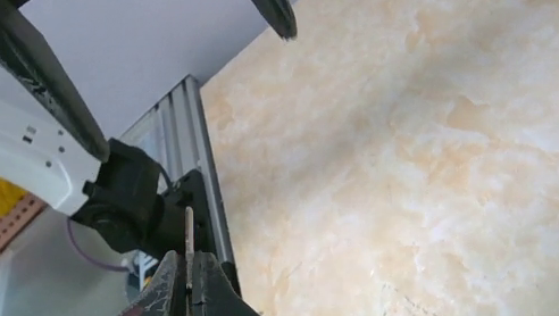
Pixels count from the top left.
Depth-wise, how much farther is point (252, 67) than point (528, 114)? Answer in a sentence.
How much farther point (252, 67) is than point (528, 114) from the camera: 0.271 metres.
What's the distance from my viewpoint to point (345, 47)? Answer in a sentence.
The range from the camera to point (345, 47) is 0.553 metres.
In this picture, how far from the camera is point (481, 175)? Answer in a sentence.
Looking through the camera, point (481, 175) is about 0.376 metres away.
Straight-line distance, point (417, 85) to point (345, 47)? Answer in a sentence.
distance from point (417, 85) to point (345, 47) is roughly 0.120 metres
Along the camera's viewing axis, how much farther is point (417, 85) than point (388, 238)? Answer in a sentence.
The range offset of point (417, 85) beyond point (388, 238) is 0.066 metres.
